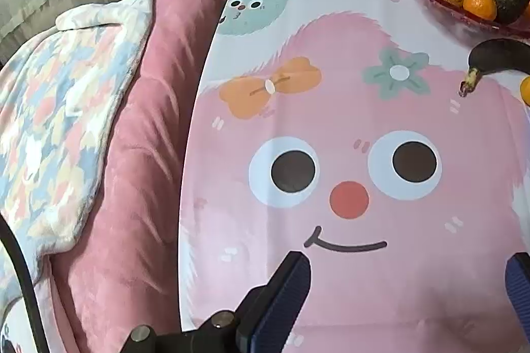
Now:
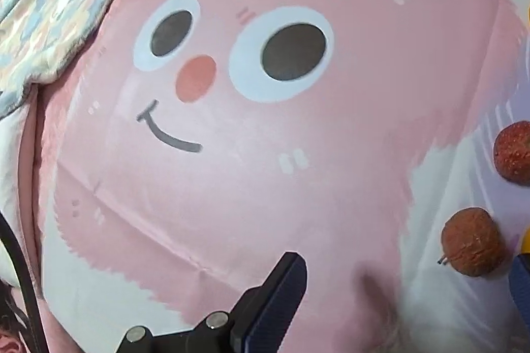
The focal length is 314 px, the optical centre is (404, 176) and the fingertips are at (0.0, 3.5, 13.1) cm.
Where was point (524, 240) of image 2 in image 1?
out of view
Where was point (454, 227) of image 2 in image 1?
out of view
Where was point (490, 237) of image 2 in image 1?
out of view
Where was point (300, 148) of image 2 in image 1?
[454, 216]
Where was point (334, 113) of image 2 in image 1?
[461, 189]
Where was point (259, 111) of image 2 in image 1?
[417, 205]
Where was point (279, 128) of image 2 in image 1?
[435, 210]
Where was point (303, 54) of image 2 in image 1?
[423, 161]
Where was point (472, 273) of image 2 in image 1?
out of view
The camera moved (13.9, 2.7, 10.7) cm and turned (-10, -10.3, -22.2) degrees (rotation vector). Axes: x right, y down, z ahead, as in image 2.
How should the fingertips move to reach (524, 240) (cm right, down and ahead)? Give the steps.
Match in image 1: out of view, so can't triangulate
Estimated depth ≈ 14.6 cm
Right of the camera ≈ 6.0 cm
Down from the camera ≈ 3.2 cm
From the fingertips = (right, down, depth) - fingertips = (6.0, 3.2, 14.6) - (0.0, 3.5, 13.1) = (6.0, -0.3, 1.5) cm
Between the fingers? no
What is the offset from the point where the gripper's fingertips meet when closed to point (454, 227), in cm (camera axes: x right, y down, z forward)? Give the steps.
Match in image 1: out of view, so can't triangulate
Estimated depth ≈ 14.2 cm
Right of the camera = (x - centre x) × depth / focal length = (454 - 404) × 14.2 / 314 = 2.3 cm
Down from the camera = (y - centre y) × depth / focal length = (227 - 176) × 14.2 / 314 = 2.3 cm
From the fingertips = (right, down, depth) - fingertips = (2.3, 2.3, 14.2) - (0.0, 3.5, 13.1) = (2.3, -1.2, 1.1) cm
Between the fingers? maybe
